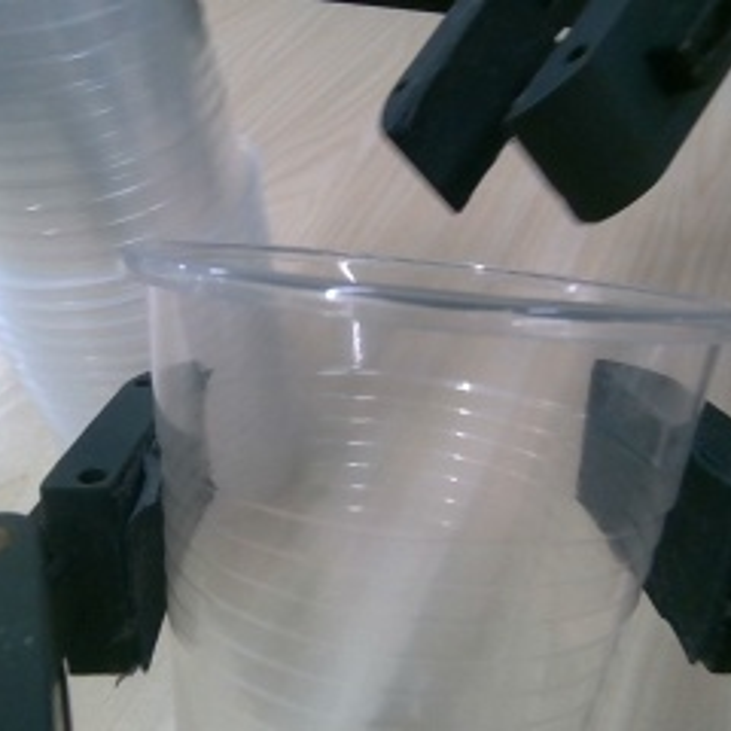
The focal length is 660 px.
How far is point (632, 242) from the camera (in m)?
0.28
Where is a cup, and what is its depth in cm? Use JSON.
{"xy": [397, 400], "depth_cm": 5.9}
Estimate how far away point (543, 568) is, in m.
0.07
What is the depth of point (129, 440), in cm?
7.9
